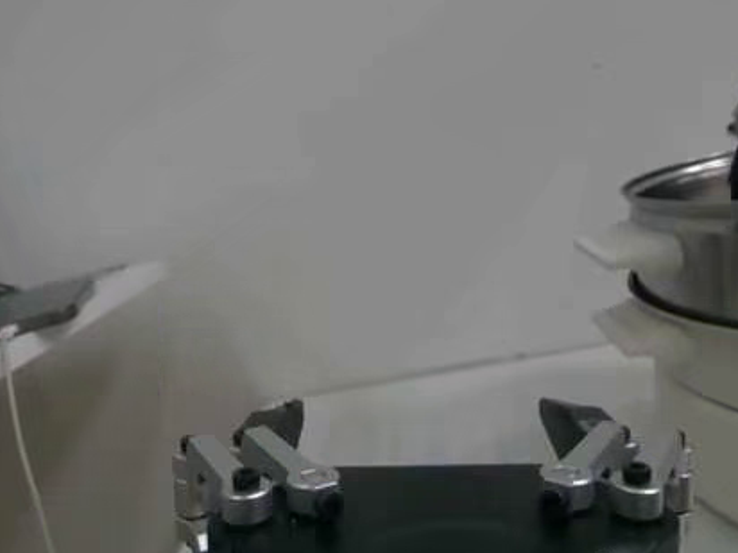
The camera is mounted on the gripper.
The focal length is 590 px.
distance from camera to point (x=405, y=27)? Reply in plain English.
It's 0.65 meters away.
Guess how far point (x=468, y=373) is from the lens. Reply in plain English.
Somewhere near 0.72 meters.
What's the range from the camera to point (x=153, y=102)? Reply in plain English.
Its depth is about 0.69 meters.
Tell me: point (x=651, y=67) or point (x=22, y=419), which is nearer the camera? Reply in plain English.
Closer: point (x=651, y=67)
